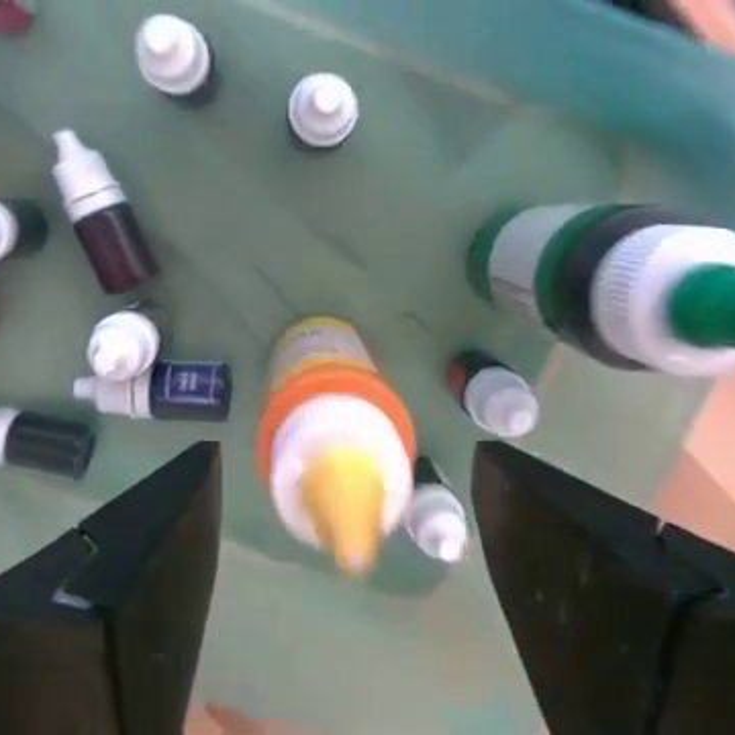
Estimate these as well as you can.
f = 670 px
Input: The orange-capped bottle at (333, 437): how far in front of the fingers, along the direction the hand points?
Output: 1.4 cm.
